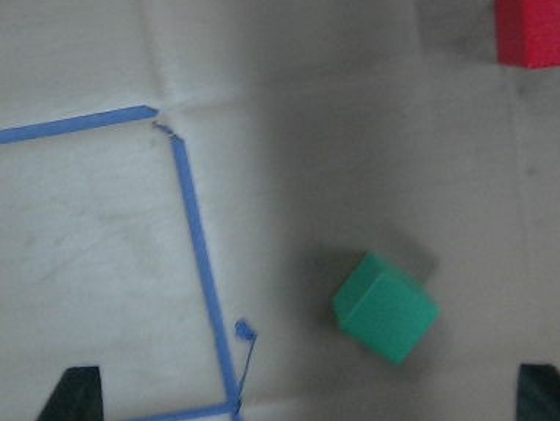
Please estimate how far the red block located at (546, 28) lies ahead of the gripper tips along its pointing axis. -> Close to 11.0 in.
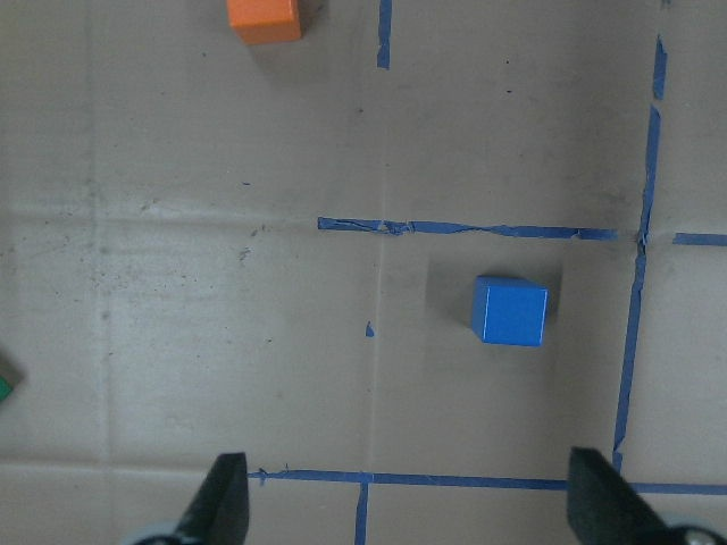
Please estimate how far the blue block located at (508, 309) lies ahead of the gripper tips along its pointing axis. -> Close to 10.6 in.
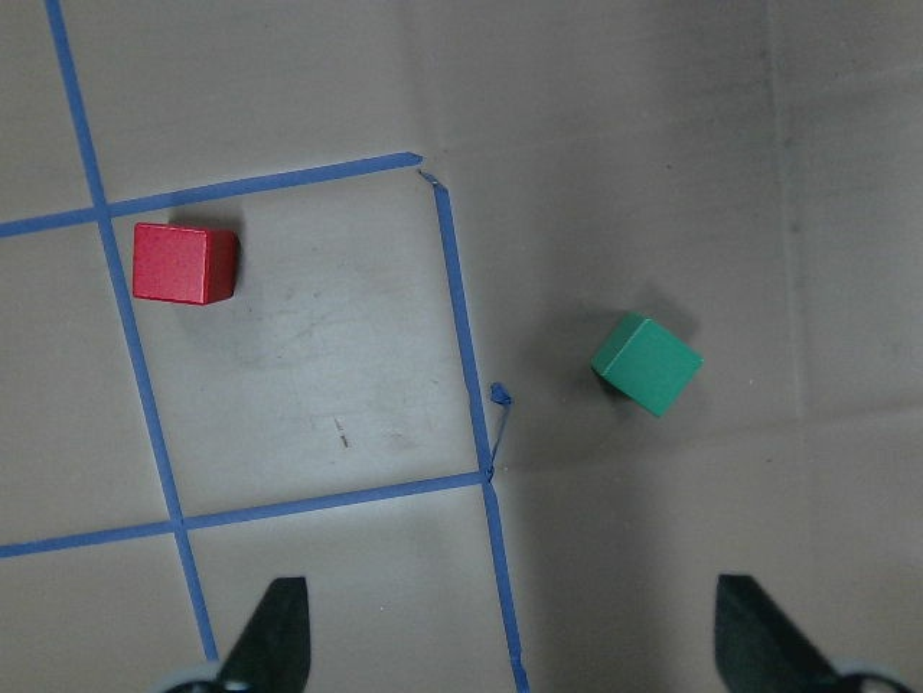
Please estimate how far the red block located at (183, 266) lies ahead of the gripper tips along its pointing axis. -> Close to 11.0 in.
